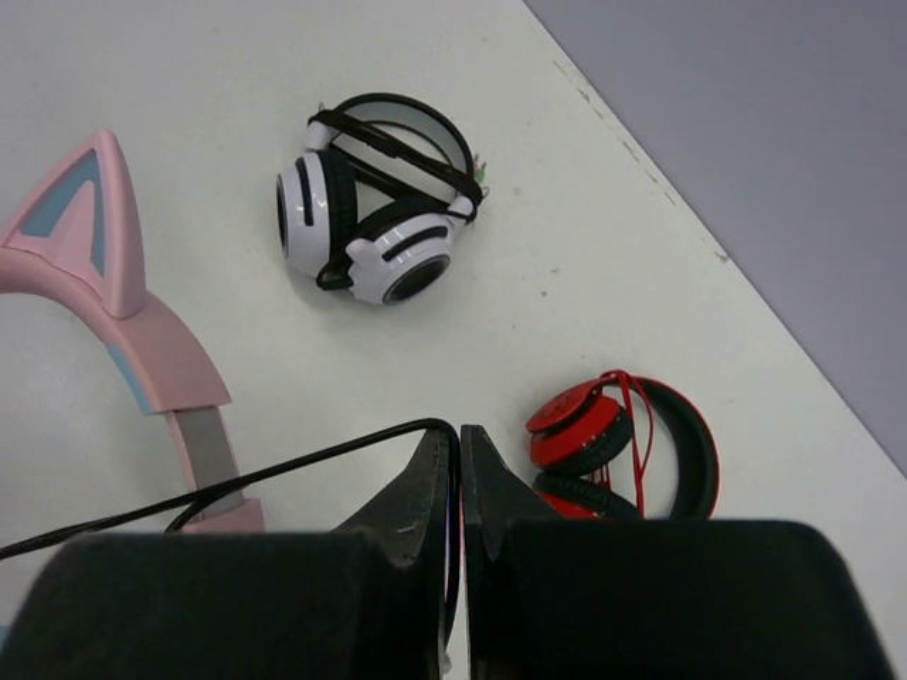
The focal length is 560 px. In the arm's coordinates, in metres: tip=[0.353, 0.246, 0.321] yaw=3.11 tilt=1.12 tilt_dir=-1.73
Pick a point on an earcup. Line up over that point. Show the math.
Earcup: at (577, 492)
Going straight down, the gripper lands at: (358, 473)
Error right in the image ≈ 0.158 m
Error up in the image ≈ -0.017 m
Image right, in the arm's axes = (cos(yaw), sin(yaw)) = (cos(3.11), sin(3.11)) = (-1.000, 0.032)
Image up, in the arm's axes = (-sin(yaw), cos(yaw)) = (-0.032, -1.000)
Move = error right × image right + error up × image up = 0.158 × (-1.000, 0.032) + (-0.017) × (-0.032, -1.000) = (-0.157, 0.022) m
New position = tip + move = (0.353, 0.246) + (-0.157, 0.022) = (0.196, 0.268) m
Length of the move = √((-0.157)² + 0.022²) = 0.159 m
Lined up already (within 0.02 m)? 0.159 ≥ 0.02, so no
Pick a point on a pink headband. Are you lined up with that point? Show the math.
Pink headband: at (71, 244)
Going straight down, the gripper lands at: (358, 473)
Error right in the image ≈ -0.106 m
Error up in the image ≈ 0.053 m
Image right, in the arm's axes = (cos(yaw), sin(yaw)) = (cos(3.11), sin(3.11)) = (-1.000, 0.032)
Image up, in the arm's axes = (-sin(yaw), cos(yaw)) = (-0.032, -1.000)
Move = error right × image right + error up × image up = -0.106 × (-1.000, 0.032) + 0.053 × (-0.032, -1.000) = (0.104, -0.056) m
New position = tip + move = (0.353, 0.246) + (0.104, -0.056) = (0.457, 0.190) m
Length of the move = √(0.104² + (-0.056)²) = 0.118 m
Lined up (within 0.02 m)? 0.118 ≥ 0.02, so no
